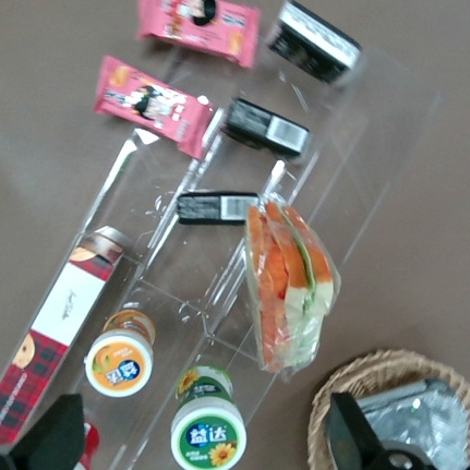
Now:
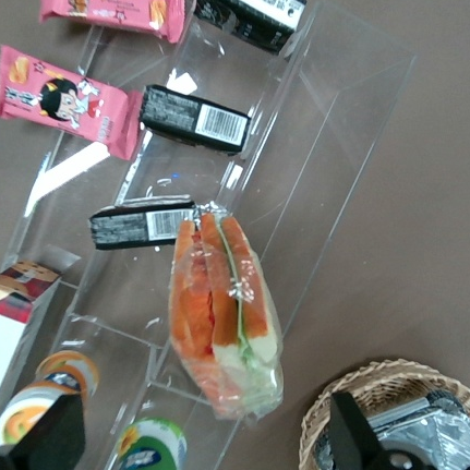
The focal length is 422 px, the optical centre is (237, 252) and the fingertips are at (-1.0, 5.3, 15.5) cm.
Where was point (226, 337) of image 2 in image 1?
[299, 283]
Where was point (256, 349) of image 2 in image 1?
[320, 294]
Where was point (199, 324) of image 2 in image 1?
[277, 273]
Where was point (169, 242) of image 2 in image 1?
[236, 222]
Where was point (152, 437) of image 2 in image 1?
[210, 377]
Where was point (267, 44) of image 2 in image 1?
[326, 76]
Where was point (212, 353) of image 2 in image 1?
[283, 297]
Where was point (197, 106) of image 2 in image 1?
[270, 118]
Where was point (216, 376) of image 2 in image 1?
[278, 320]
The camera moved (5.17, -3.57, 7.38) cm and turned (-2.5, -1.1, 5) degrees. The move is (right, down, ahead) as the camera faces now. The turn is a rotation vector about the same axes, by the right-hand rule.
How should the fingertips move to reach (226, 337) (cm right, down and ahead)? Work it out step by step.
In image 1: (299, 283)
Lens distortion: small
With the camera's turn undone = (299, 283) rotated by (2.5, 1.1, -5) degrees = (309, 259)
Parallax in x = 309 − 226 = 83 px
Pixels from centre = 309 − 237 = 72 px
Depth = (focal length × move right − pixels from centre × move ahead) / parallax = (422 × 5.17 − 72 × 7.38) / 83 = (2181.74 − 531.36) / 83 = 1650.38 / 83 = 19.9 cm
Right of the camera = (x − centre x) × depth / focal length = (226 − 237) × 19.9 / 422 = -0.5 cm
Down from the camera = (y − centre y) × depth / focal length = (337 − 252) × 19.9 / 422 = 4.0 cm
Offset = (right, down, depth) − fingertips = (-0.5, 4.0, 19.9) − (-1.0, 5.3, 15.5) = (0.5, -1.3, 4.4) cm
Is that point where the fingertips would close? no
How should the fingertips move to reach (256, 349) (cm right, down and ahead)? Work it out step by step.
In image 1: (320, 294)
Lens distortion: small
With the camera's turn undone = (320, 294) rotated by (2.5, 1.1, -5) degrees = (331, 268)
Parallax in y = 268 − 349 = -81 px
Pixels from centre = 268 − 252 = 16 px
Depth = (focal length × move down − pixels from centre × move ahead) / parallax = (422 × (-3.57) − 16 × 7.38) / (-81) = (-1506.54 − 118.08) / (-81) = -1624.62 / (-81) = 20.1 cm
Right of the camera = (x − centre x) × depth / focal length = (256 − 237) × 20.1 / 422 = 0.9 cm
Down from the camera = (y − centre y) × depth / focal length = (349 − 252) × 20.1 / 422 = 4.6 cm
Offset = (right, down, depth) − fingertips = (0.9, 4.6, 20.1) − (-1.0, 5.3, 15.5) = (1.9, -0.7, 4.6) cm
Is that point where the fingertips would close? no
